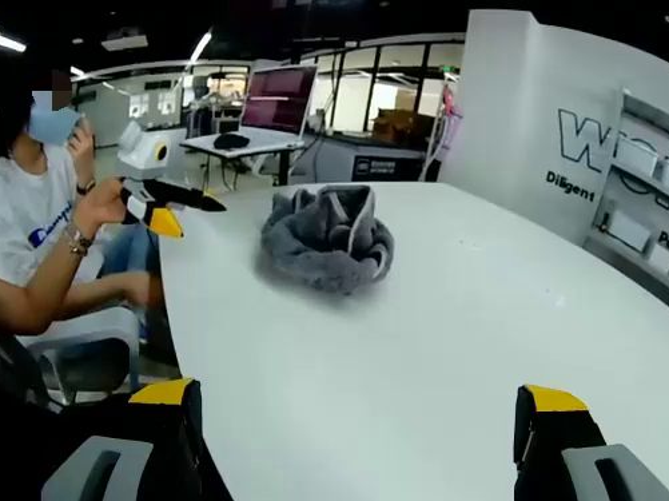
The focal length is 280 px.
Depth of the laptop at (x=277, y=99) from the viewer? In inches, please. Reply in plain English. From the viewpoint of this photo, the laptop at (x=277, y=99) is 31.4 inches away.
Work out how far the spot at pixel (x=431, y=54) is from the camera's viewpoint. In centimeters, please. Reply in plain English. Relative to the camera, the spot at pixel (x=431, y=54) sits at a depth of 318.8 centimeters.
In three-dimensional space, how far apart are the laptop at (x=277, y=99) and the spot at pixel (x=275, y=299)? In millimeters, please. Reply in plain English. Measured point to point, the laptop at (x=277, y=99) and the spot at pixel (x=275, y=299) are 712 millimeters apart.
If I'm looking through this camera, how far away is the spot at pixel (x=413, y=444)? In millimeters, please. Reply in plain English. The range from the camera to the spot at pixel (x=413, y=444) is 191 millimeters.
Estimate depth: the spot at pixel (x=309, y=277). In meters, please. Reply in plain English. The z-distance from the camera to the spot at pixel (x=309, y=277) is 0.365 meters.
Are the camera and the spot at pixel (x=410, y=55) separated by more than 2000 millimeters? Yes.
